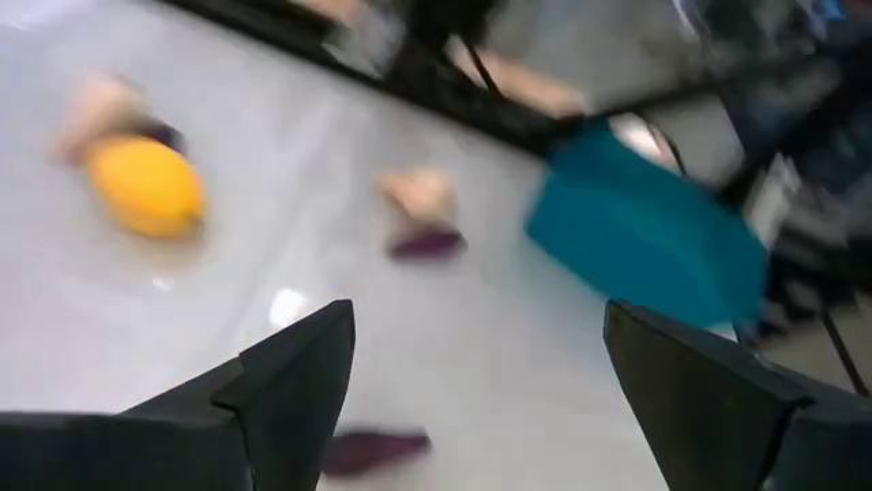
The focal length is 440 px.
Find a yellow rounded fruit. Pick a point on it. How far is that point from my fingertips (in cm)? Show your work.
Where the fingertips would meet: at (480, 327), depth ≈ 11.0 cm
Yellow rounded fruit: at (143, 176), depth ≈ 25.2 cm
Ahead = object depth − fingertip depth = 25.2 − 11.0 = 14.2 cm
Right of the fingertips ≈ -18.1 cm
Down from the fingertips ≈ -6.1 cm
Total distance = √(ahead² + right² + down²) = √(14.2² + (-18.1)² + (-6.1)²) = 23.8 cm
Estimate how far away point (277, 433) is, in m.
0.07
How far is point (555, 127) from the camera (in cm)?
47.3
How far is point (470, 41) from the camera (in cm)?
44.9
